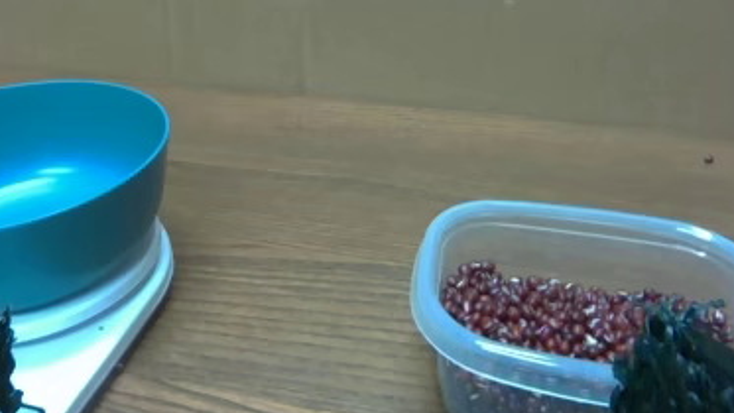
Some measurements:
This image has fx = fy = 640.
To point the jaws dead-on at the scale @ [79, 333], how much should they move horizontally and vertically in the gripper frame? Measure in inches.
Left 4.9 inches, down 6.5 inches.
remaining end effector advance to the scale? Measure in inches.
6.8 inches.
